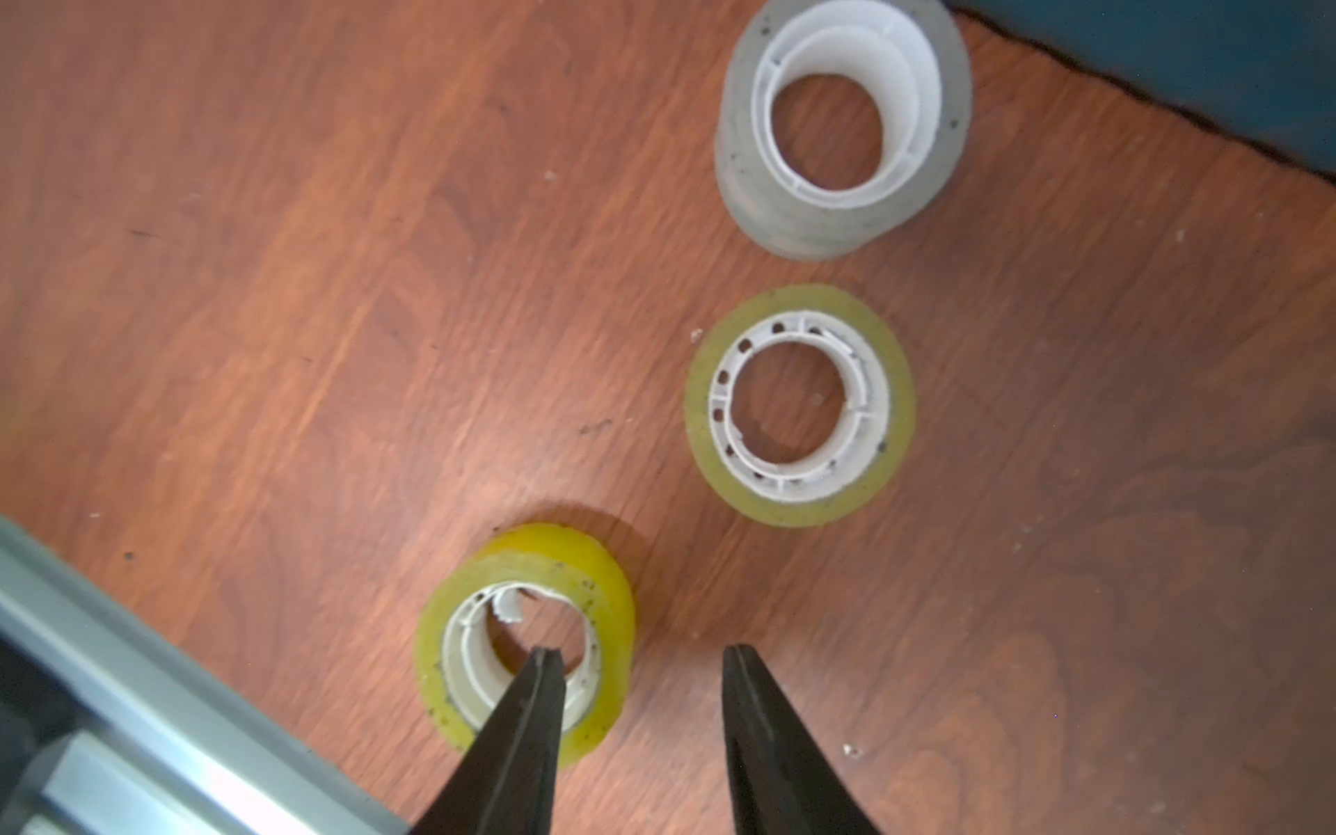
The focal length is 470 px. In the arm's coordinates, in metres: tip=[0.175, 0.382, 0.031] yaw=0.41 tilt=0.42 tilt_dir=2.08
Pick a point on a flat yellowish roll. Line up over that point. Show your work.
Flat yellowish roll: at (799, 506)
Going straight down, the gripper lands at: (658, 623)
Gap right in the picture ≈ 0.030 m
Gap up in the picture ≈ 0.033 m
Picture right, in the arm's axes = (cos(yaw), sin(yaw)) = (cos(0.41), sin(0.41)) = (0.917, 0.399)
Picture up, in the arm's axes = (-sin(yaw), cos(yaw)) = (-0.399, 0.917)
Move = gap right · picture right + gap up · picture up = 0.030 · (0.917, 0.399) + 0.033 · (-0.399, 0.917) = (0.014, 0.042) m
New position = tip + move = (0.175, 0.382) + (0.014, 0.042) = (0.189, 0.424) m
Length of the move = √(0.014² + 0.042²) = 0.044 m
Lined up to begin with (within 0.02 m)? 0.044 ≥ 0.02, so no
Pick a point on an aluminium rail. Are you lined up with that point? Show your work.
Aluminium rail: at (145, 687)
Going straight down, the gripper lands at: (658, 623)
Gap right in the picture ≈ -0.140 m
Gap up in the picture ≈ -0.023 m
Picture right, in the arm's axes = (cos(yaw), sin(yaw)) = (cos(0.41), sin(0.41)) = (0.917, 0.399)
Picture up, in the arm's axes = (-sin(yaw), cos(yaw)) = (-0.399, 0.917)
Move = gap right · picture right + gap up · picture up = -0.140 · (0.917, 0.399) + (-0.023) · (-0.399, 0.917) = (-0.119, -0.077) m
New position = tip + move = (0.175, 0.382) + (-0.119, -0.077) = (0.056, 0.305) m
Length of the move = √((-0.119)² + (-0.077)²) = 0.142 m
Lined up (within 0.02 m)? 0.142 ≥ 0.02, so no
